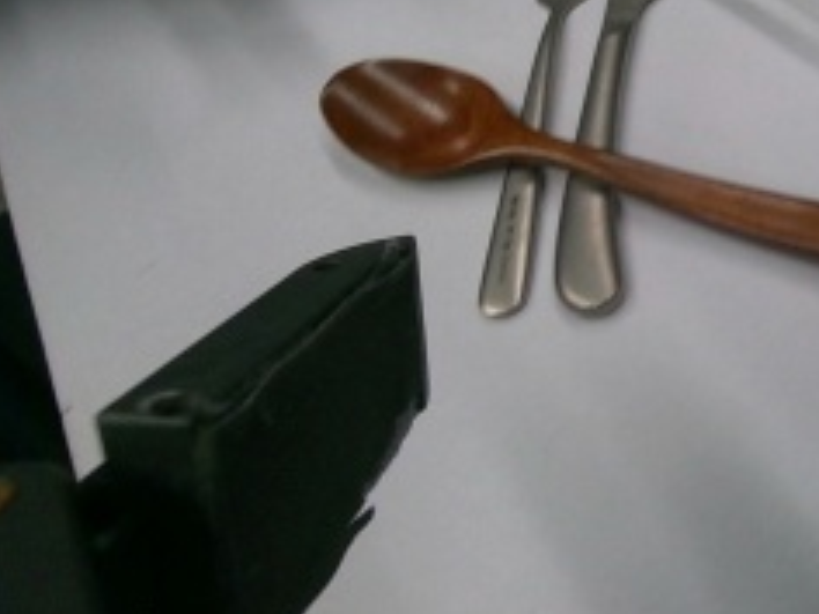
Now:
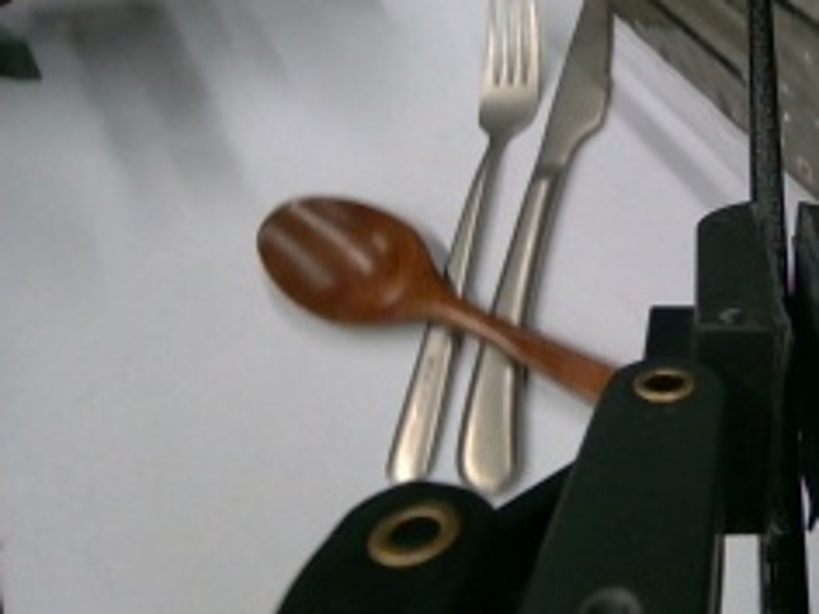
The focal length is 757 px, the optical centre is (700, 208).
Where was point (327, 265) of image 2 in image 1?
[397, 117]
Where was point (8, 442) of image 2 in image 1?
[73, 311]
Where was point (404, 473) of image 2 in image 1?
[497, 304]
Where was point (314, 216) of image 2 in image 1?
[380, 72]
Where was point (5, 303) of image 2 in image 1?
[61, 193]
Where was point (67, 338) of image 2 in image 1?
[127, 217]
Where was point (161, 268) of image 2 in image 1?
[220, 150]
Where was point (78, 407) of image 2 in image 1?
[142, 276]
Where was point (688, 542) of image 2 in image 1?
on the gripper
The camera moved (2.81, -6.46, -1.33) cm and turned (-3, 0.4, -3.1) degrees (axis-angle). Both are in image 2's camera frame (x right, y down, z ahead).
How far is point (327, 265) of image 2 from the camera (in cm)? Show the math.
Same point in image 1: (397, 117)
Lens distortion: small
Without the rotation = (397, 117) rotated by (3, -0.4, 3.1) degrees = (395, 60)
Shift in y = 60 - 265 = -205 px
Pixels from centre = 60 - 208 = -148 px
Depth = (focal length * move down - pixels from centre * move ahead) / shift = (757 * (-6.46) - (-148) * (-1.33)) / (-205) = (-4890.22 - 196.84) / (-205) = -5087.06 / (-205) = 24.8 cm
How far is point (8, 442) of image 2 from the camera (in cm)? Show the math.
Same point in image 1: (73, 311)
Lens distortion: small
Without the rotation = (73, 311) rotated by (3, -0.4, 3.1) degrees = (63, 237)
Shift in y = 237 - 442 = -205 px
Pixels from centre = 237 - 208 = 29 px
Depth = (focal length * move down - pixels from centre * move ahead) / shift = (757 * (-6.46) - 29 * (-1.33)) / (-205) = (-4890.22 - (-38.57)) / (-205) = -4851.65 / (-205) = 23.7 cm
